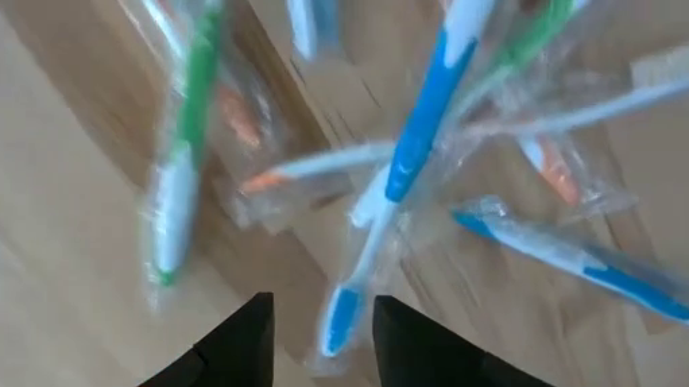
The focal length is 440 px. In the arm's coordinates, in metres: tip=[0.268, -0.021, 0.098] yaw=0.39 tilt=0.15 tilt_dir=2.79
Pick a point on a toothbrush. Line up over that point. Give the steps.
Toothbrush: at (417, 142)
Where the gripper would land: (332, 236)
Error right in the picture ≈ 0.030 m
Error up in the picture ≈ 0.043 m
Picture right, in the arm's axes = (cos(yaw), sin(yaw)) = (cos(0.39), sin(0.39)) = (0.925, 0.380)
Picture up, in the arm's axes = (-sin(yaw), cos(yaw)) = (-0.380, 0.925)
Move = error right · picture right + error up · picture up = 0.030 · (0.925, 0.380) + 0.043 · (-0.380, 0.925) = (0.011, 0.051) m
Target = tip + move = (0.268, -0.021) + (0.011, 0.051) = (0.279, 0.030) m
Length of the move = √(0.011² + 0.051²) = 0.052 m
Lined up to begin with (within 0.02 m)? 0.052 ≥ 0.02, so no
